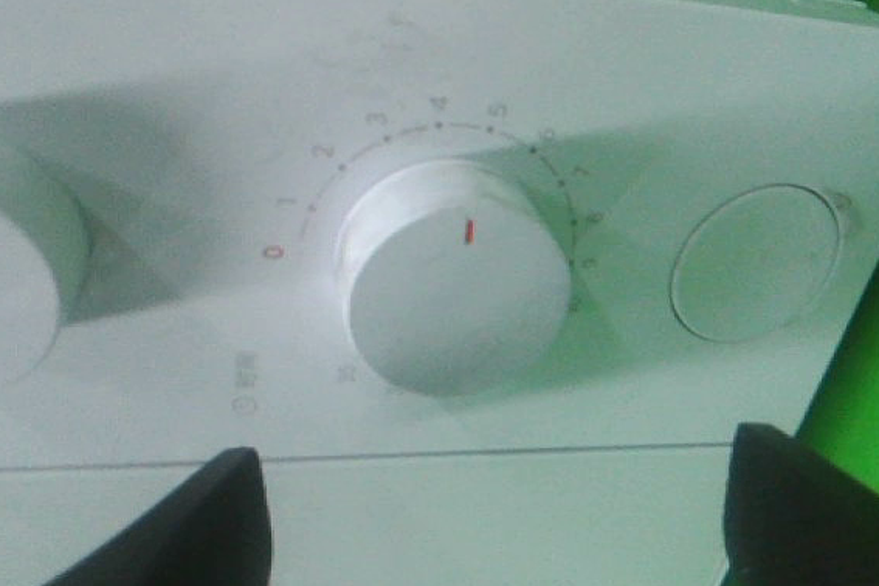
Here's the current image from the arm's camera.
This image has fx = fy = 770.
Wider than 7cm? I mean the round white button. Reply YES or NO.

NO

I'm trying to tell which is farther from the camera, the round white button or the white timer knob. Answer in a sentence.

The round white button sits farther back.

